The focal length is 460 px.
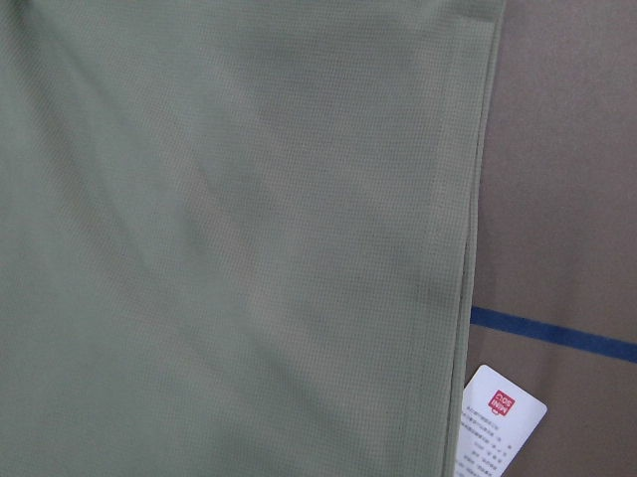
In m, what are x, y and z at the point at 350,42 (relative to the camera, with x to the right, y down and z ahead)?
(0.019, -0.121, 0.285)

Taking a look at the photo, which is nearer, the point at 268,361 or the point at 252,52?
the point at 268,361

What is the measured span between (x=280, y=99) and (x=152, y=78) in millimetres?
88

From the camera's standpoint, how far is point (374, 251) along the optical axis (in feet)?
0.875

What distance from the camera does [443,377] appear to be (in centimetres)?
25.2

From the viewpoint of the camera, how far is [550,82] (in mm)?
264

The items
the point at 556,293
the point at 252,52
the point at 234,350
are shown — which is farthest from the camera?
the point at 252,52

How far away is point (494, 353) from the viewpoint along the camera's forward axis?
250mm

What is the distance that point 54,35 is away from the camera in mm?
317

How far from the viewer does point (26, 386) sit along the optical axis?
11.42 inches

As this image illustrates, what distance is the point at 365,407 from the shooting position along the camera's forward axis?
255 millimetres

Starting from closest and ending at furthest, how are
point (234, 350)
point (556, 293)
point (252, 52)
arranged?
point (556, 293) < point (234, 350) < point (252, 52)

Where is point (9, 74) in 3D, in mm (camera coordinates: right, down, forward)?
(-216, -114, 319)

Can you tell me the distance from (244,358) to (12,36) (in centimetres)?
27.9

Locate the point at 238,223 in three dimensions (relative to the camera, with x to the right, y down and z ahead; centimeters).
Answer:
(-5.0, -0.9, 28.2)

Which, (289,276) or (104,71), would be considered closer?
(289,276)

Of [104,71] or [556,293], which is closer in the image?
[556,293]

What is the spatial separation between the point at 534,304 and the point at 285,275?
0.140 m

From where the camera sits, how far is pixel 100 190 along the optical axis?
298mm

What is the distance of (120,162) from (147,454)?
182mm

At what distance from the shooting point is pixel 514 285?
0.823 feet

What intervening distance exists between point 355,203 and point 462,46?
0.113m

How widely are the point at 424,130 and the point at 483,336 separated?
0.401 ft
